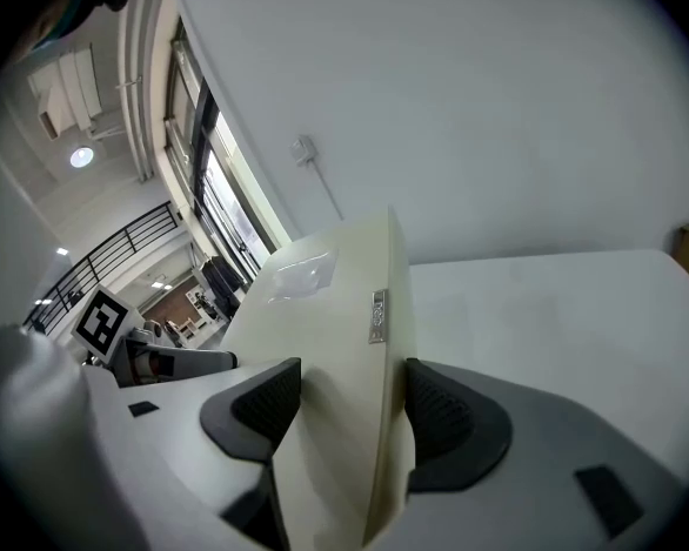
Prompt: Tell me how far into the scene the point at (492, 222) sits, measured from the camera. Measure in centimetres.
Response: 36.3

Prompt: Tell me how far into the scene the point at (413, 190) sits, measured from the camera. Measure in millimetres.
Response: 449

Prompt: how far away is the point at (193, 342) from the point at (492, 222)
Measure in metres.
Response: 6.977

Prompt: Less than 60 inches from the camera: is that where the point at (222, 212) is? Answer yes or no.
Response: No

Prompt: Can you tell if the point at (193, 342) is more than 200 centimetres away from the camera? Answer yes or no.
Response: Yes

